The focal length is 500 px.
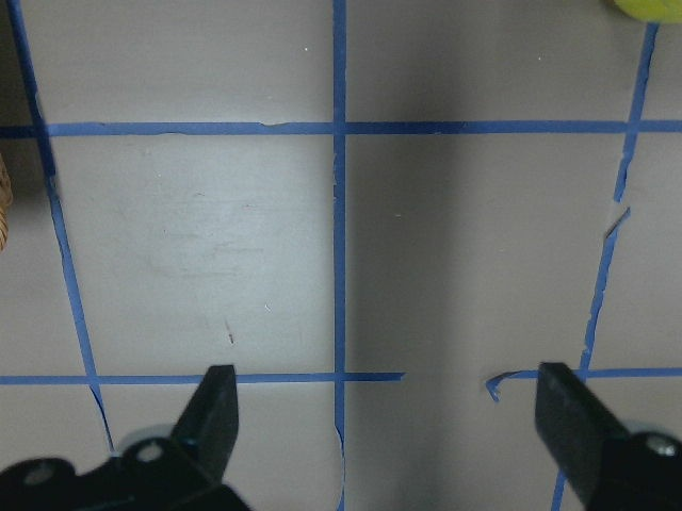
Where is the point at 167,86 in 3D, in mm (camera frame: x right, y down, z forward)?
(-141, -130, 386)

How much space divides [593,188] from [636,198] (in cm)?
4.1

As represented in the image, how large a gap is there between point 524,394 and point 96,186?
1.438 feet

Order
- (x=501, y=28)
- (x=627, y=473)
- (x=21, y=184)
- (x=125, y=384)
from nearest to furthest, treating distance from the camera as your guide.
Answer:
(x=627, y=473) < (x=501, y=28) < (x=21, y=184) < (x=125, y=384)

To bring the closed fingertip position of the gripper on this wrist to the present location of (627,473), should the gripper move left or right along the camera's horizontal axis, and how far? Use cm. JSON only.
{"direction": "right", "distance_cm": 3.9}

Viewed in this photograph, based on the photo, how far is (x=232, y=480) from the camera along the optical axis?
526 millimetres

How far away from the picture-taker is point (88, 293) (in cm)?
44.5

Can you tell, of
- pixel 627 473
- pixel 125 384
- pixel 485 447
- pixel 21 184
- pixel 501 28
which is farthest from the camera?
pixel 485 447

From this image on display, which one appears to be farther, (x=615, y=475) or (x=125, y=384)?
(x=125, y=384)

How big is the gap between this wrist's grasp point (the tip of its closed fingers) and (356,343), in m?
0.314

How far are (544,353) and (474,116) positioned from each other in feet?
0.780

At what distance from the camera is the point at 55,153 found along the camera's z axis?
0.401 m

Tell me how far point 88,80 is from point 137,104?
0.039 m

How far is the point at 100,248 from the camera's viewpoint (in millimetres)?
431

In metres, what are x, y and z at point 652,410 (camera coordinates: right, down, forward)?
(0.308, 0.160, 0.506)

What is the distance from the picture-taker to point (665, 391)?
0.498 metres

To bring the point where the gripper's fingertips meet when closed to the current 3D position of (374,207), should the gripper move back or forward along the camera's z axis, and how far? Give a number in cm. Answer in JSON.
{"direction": "forward", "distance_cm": 26.4}

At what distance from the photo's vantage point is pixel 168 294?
0.448m

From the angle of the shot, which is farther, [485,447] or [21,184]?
[485,447]

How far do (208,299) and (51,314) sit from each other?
0.144 metres

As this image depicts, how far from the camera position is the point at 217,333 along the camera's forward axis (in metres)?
0.463

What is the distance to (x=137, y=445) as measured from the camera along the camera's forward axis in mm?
99

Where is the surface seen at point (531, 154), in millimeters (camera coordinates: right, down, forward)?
(149, -82, 411)

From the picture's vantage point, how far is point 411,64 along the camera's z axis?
1.260 feet

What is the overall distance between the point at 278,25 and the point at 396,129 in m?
0.119

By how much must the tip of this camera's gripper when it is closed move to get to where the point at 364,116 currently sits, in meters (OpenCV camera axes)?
(0.001, -0.148, 0.238)
